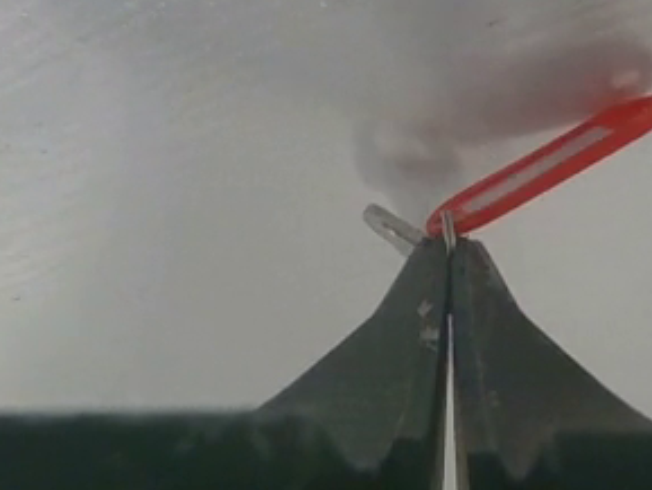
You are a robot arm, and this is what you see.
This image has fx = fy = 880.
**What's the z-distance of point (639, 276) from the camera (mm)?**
208 mm

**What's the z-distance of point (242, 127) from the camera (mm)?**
163 mm

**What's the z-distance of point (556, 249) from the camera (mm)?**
198 mm

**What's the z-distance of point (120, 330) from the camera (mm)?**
219 mm

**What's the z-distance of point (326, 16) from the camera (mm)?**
143 mm

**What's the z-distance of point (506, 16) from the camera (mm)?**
143 mm

